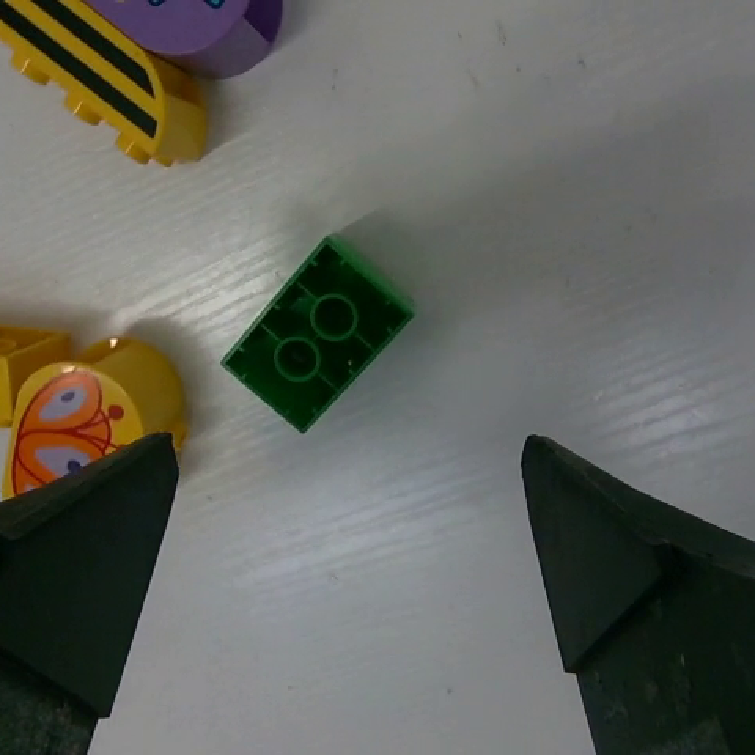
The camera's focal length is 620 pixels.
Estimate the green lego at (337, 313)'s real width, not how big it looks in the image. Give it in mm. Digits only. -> 31
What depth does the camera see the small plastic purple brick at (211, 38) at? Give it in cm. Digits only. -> 14.5
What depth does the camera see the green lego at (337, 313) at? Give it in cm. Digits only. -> 17.3
